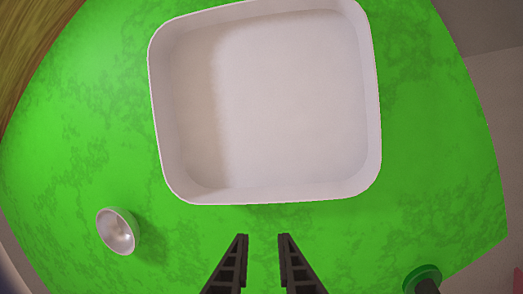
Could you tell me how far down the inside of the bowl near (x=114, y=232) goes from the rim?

4.7 centimeters

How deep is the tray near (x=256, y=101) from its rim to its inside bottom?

6.7 centimeters

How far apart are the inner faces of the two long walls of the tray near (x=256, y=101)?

28.0 centimeters

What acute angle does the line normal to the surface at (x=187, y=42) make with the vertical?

0 degrees

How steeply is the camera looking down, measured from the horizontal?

75 degrees

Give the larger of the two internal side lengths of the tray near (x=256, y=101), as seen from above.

31.7 centimeters

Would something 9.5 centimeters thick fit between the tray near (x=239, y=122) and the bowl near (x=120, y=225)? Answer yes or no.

yes

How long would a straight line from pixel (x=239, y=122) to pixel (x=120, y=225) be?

37.5 centimeters

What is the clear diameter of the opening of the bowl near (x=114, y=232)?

10.4 centimeters

